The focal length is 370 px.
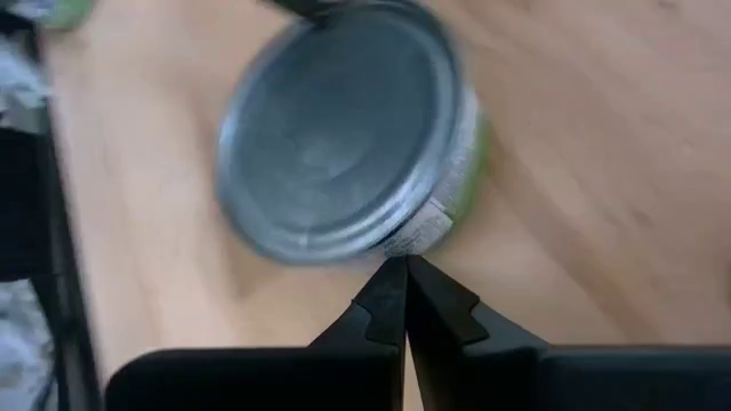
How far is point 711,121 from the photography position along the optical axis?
0.10 m

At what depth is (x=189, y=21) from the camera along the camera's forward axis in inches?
8.84

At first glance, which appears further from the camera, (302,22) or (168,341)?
(168,341)

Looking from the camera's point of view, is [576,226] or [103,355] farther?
[103,355]

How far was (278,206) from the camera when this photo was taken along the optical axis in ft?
0.37

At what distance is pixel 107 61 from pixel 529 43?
285 mm

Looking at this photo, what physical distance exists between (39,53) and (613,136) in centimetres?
42.9

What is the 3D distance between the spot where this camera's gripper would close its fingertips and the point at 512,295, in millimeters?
34

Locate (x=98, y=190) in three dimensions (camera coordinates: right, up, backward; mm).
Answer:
(-177, 11, -238)

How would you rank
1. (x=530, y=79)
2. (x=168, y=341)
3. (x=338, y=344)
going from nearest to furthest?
(x=338, y=344) < (x=530, y=79) < (x=168, y=341)

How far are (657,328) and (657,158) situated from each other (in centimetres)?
4.6

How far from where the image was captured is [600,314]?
0.10 meters

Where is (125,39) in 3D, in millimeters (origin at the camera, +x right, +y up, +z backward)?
(-174, 118, -258)

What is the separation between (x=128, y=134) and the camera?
234mm

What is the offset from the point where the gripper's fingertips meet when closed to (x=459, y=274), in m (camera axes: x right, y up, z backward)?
(0.018, -0.004, -0.014)

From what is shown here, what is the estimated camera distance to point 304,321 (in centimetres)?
14.7

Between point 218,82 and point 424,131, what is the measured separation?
0.15 m

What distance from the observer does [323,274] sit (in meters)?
0.15

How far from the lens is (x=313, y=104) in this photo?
116 mm

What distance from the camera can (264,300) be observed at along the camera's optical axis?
6.24 inches

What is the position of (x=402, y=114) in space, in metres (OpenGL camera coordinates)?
(0.008, 0.026, -0.102)

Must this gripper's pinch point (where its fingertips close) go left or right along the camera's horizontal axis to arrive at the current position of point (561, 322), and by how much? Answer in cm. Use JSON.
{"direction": "right", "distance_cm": 4.4}

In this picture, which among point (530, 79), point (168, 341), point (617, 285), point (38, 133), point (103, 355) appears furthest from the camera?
point (38, 133)

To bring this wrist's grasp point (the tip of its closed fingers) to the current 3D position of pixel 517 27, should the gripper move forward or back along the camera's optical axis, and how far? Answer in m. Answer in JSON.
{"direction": "forward", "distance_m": 0.019}

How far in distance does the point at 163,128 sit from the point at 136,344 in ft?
0.40

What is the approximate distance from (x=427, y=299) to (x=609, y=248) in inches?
2.48
